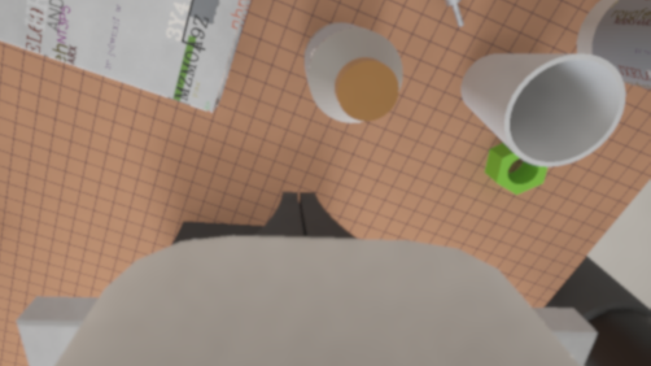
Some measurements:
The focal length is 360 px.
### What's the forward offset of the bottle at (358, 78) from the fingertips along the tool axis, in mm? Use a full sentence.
The forward distance from the fingertips along the gripper's pointing direction to the bottle at (358, 78) is 81mm.

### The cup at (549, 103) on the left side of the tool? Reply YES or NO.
NO

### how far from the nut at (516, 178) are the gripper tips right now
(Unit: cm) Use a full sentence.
The nut at (516, 178) is located 28.0cm from the end effector's fingertips.

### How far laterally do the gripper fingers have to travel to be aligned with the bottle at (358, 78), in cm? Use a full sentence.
The sideways correction needed to align the end effector with the bottle at (358, 78) is 3.1cm right.

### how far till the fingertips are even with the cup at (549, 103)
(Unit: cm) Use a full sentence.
Moving straight along its axis, the tool tip reaches the level of the cup at (549, 103) after 15.9cm.

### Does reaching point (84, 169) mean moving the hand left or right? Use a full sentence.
From the hand's current position, point (84, 169) is to the left.

